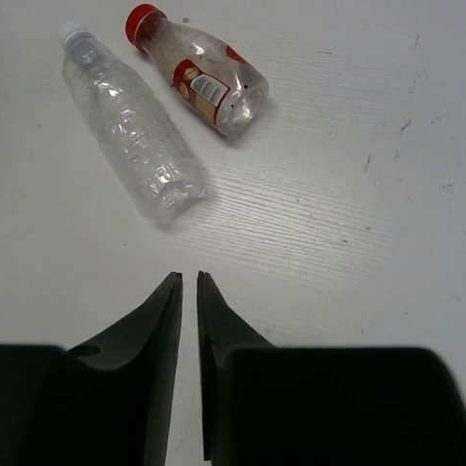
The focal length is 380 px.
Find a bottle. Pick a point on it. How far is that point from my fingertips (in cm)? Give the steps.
Where the fingertips would meet: pixel (189, 281), depth ≈ 14.9 cm
Bottle: pixel (226, 91), depth ≈ 30.1 cm
Forward = object depth − fingertip depth = 30.1 − 14.9 = 15.2 cm
Right of the fingertips ≈ 2.3 cm
Down from the fingertips ≈ -13.3 cm
Distance = √(forward² + right² + down²) = √(15.2² + 2.3² + (-13.3)²) = 20.3 cm
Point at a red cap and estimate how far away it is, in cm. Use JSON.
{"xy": [131, 26], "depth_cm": 35.0}
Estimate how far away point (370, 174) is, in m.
0.320
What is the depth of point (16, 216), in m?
0.390
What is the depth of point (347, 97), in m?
0.333
